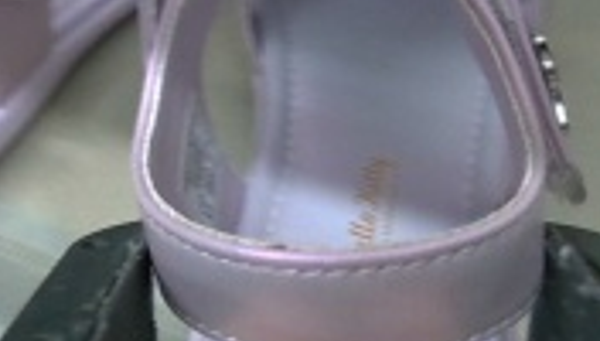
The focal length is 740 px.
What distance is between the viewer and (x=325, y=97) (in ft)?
0.487

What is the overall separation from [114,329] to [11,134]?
0.107 metres

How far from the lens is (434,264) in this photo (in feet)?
0.252

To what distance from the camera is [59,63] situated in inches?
7.07

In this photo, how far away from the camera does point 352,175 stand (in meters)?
0.145

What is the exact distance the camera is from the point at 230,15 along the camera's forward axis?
0.639ft

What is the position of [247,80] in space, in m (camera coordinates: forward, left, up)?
(0.181, 0.013, 0.021)

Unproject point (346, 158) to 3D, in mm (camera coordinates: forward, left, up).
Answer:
(146, -9, 2)

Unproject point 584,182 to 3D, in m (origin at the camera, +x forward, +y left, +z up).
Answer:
(0.158, -0.060, -0.003)

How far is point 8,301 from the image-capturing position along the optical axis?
14.6cm

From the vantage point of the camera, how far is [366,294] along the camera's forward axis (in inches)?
3.03

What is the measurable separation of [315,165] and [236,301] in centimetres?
7.2

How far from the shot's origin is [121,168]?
0.553 ft

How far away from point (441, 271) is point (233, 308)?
0.023 meters

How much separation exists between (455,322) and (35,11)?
0.392ft

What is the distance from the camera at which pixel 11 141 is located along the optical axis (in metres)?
0.175
